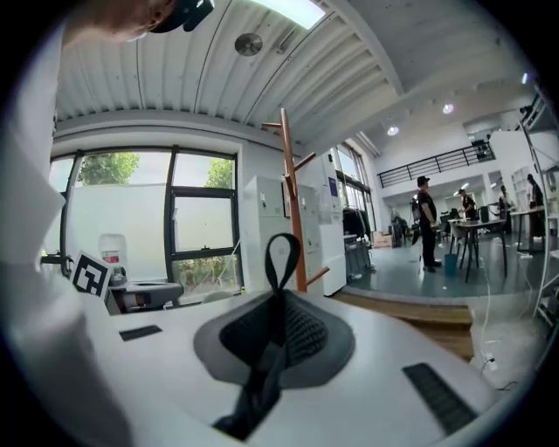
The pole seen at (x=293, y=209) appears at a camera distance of 0.42 meters.
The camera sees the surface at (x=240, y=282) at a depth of 1.77 meters.
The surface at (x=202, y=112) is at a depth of 1.28 meters.
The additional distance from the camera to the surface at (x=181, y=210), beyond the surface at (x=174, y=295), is 1.26 meters.
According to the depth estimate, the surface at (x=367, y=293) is 1.58 meters from the camera.
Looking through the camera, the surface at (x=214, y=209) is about 1.68 meters away.
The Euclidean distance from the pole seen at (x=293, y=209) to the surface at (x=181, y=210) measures 1.67 meters.
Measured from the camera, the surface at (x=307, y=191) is 1.71 meters away.
